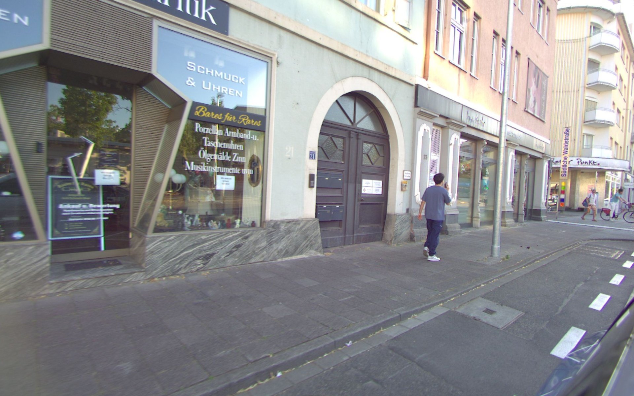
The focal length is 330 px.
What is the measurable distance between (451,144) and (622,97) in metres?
34.4

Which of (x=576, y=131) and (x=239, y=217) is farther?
(x=576, y=131)

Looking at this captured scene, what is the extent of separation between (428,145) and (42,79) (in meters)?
7.70

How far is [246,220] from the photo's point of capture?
5.41 metres

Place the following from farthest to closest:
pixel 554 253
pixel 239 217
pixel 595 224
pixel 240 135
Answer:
1. pixel 595 224
2. pixel 554 253
3. pixel 239 217
4. pixel 240 135

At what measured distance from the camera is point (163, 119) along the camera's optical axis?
16.5 feet

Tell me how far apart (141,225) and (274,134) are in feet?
7.95

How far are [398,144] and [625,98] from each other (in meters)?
39.2

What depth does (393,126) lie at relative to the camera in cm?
784

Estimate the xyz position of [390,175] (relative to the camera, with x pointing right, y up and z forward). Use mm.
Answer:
(1892, 442, 8025)

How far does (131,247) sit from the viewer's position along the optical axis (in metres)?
4.84

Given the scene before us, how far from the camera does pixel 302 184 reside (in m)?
5.98

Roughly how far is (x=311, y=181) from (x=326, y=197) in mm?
739

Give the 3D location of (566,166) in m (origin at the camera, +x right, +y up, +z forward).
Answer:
(18.79, 1.95, 24.27)

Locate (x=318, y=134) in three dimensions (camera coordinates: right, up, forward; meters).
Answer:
(0.11, 1.13, 6.49)

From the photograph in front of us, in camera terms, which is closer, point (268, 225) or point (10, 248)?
point (10, 248)

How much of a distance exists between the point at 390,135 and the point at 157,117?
17.1 ft

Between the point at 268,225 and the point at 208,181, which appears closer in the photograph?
the point at 268,225

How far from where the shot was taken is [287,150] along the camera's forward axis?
5.67 meters

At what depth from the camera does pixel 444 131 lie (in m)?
9.51

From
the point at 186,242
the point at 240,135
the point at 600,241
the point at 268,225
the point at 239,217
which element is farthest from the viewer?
the point at 600,241

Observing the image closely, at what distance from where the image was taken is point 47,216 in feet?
14.0

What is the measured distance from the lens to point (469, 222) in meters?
11.3
